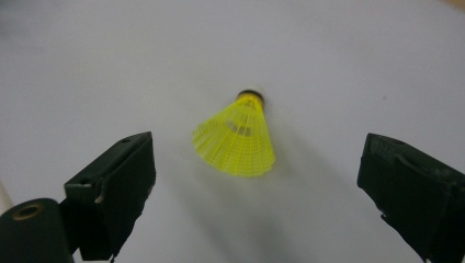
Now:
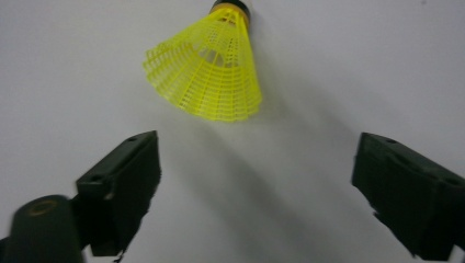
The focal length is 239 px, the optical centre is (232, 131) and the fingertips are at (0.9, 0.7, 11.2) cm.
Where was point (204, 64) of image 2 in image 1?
[230, 133]
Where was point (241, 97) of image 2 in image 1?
[258, 158]
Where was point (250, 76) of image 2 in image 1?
[265, 143]
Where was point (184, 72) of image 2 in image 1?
[216, 139]
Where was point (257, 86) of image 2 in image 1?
[271, 150]
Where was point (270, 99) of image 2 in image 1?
[279, 162]
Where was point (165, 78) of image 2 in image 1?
[203, 142]
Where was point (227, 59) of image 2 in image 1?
[247, 130]
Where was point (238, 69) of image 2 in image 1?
[255, 138]
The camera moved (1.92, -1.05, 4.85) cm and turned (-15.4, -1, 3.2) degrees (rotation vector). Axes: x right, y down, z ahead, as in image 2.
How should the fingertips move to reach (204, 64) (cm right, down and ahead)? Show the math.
In image 1: (230, 133)
Lens distortion: small
Without the rotation = (230, 133) rotated by (15.4, 1, -3.2) degrees = (232, 67)
Disparity in x = 232 − 204 = 28 px
Pixels from centre = 232 − 232 = 0 px
Depth = (focal length × move right − pixels from centre × move ahead) ÷ disparity = (239 × 1.92 − 0 × 4.85) ÷ 28 = (458.88 − 0) ÷ 28 = 458.88 ÷ 28 = 16.4 cm
Right of the camera = (x − centre x) × depth ÷ focal length = (204 − 232) × 16.4 ÷ 239 = -1.9 cm
Down from the camera = (y − centre y) × depth ÷ focal length = (64 − 131) × 16.4 ÷ 239 = -4.6 cm
Offset = (right, down, depth) − fingertips = (-1.9, -4.6, 16.4) − (0.9, 0.7, 11.2) = (-2.8, -5.3, 5.2) cm
Between the fingers? no
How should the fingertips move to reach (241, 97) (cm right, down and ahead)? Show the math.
In image 1: (258, 158)
Lens distortion: small
Without the rotation = (258, 158) rotated by (15.4, 1, -3.2) degrees = (262, 92)
Disparity in x = 262 − 241 = 21 px
Pixels from centre = 262 − 232 = 30 px
Depth = (focal length × move right − pixels from centre × move ahead) ÷ disparity = (239 × 1.92 − 30 × 4.85) ÷ 21 = (458.88 − 145.5) ÷ 21 = 313.38 ÷ 21 = 14.9 cm
Right of the camera = (x − centre x) × depth ÷ focal length = (241 − 232) × 14.9 ÷ 239 = 0.6 cm
Down from the camera = (y − centre y) × depth ÷ focal length = (97 − 131) × 14.9 ÷ 239 = -2.1 cm
Offset = (right, down, depth) − fingertips = (0.6, -2.1, 14.9) − (0.9, 0.7, 11.2) = (-0.3, -2.8, 3.7) cm
Between the fingers? no
